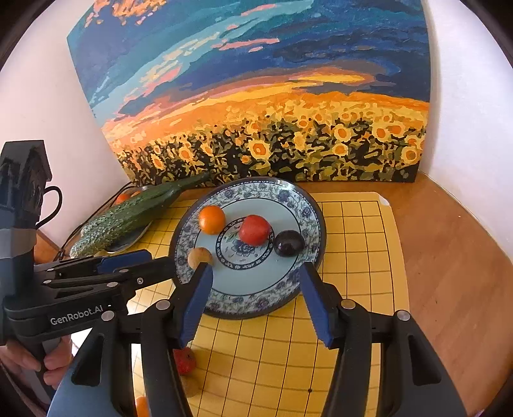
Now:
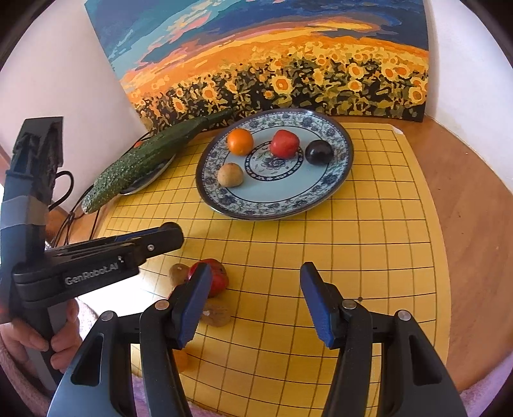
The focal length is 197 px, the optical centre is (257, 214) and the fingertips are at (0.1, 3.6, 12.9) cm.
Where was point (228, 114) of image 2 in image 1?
[205, 177]
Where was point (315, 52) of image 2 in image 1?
[296, 112]
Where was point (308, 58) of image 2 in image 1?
[288, 120]
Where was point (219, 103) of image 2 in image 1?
[196, 165]
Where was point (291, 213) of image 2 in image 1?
[253, 314]
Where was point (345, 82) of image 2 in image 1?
[329, 147]
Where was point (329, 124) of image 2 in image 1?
[306, 202]
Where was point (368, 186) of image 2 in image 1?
[339, 281]
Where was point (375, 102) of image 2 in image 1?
[363, 166]
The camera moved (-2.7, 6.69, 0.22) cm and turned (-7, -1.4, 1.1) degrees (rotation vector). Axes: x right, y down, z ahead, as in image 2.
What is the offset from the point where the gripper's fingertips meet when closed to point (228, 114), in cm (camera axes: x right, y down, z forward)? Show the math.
Same point in image 1: (205, 177)
Lens distortion: too large to triangulate
Estimated depth ≈ 26.7 cm
Right of the camera ≈ -4.4 cm
Down from the camera ≈ -15.2 cm
Offset = (right, down, depth) − fingertips = (-4.4, -15.2, 26.7) − (0.1, 3.6, 12.9) = (-4.5, -18.8, 13.8) cm
Is that point where the fingertips would close? no
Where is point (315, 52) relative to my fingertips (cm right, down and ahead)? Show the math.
Same point in image 1: (296, 112)
Lens distortion: too large to triangulate
Estimated depth ≈ 17.5 cm
Right of the camera ≈ 7.3 cm
Down from the camera ≈ -20.3 cm
Offset = (right, down, depth) − fingertips = (7.3, -20.3, 17.5) − (0.1, 3.6, 12.9) = (7.2, -23.9, 4.6) cm
Is that point where the fingertips would close? no
